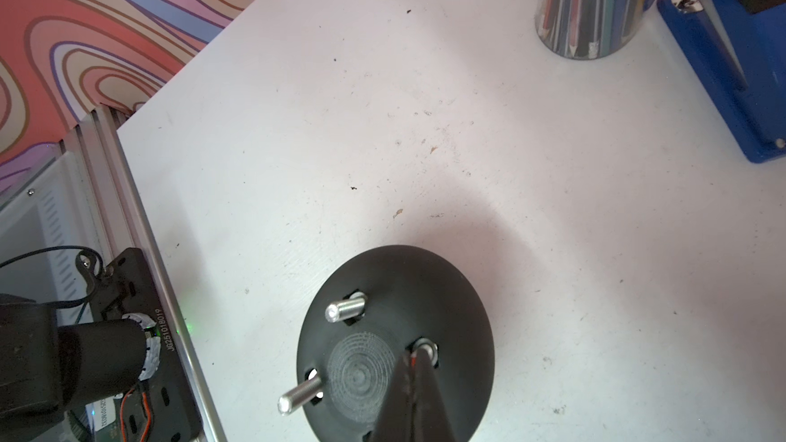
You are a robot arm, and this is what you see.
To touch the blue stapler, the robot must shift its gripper 229mm to the right, 61mm up and 155mm forward.
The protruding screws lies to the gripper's left.
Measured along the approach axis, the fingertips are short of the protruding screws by 40mm.
